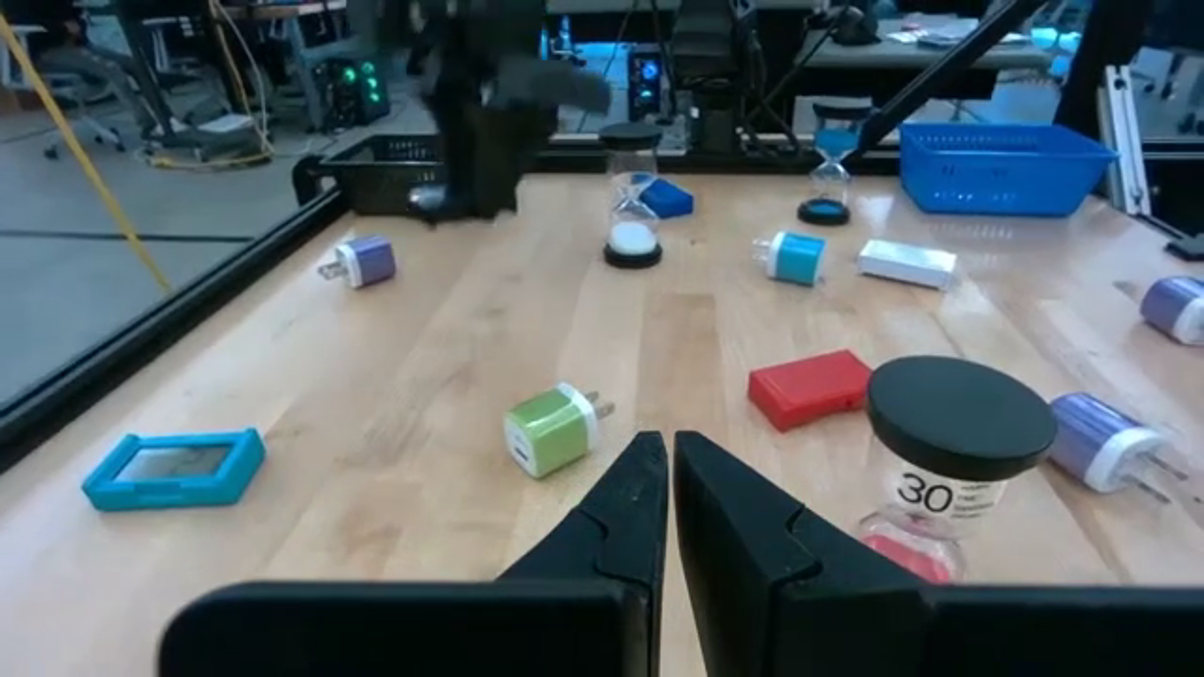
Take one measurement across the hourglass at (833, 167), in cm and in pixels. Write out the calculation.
Real size ≈ 9.5 cm
Edge pixels: (825, 223), (842, 106)
Apparent size = √((842 − 825)² + (223 − 106)²) = 118 px
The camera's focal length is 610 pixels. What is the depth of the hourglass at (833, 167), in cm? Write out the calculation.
Distance = focal length × real size / apparent size = 610 × 9.5 / 118 = 49.1 cm
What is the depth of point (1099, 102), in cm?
57.3
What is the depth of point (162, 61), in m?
3.501
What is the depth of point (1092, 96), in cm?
57.9
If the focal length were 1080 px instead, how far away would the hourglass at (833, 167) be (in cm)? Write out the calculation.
Distance = focal length × real size / apparent size = 1080 × 9.5 / 118 = 86.9 cm
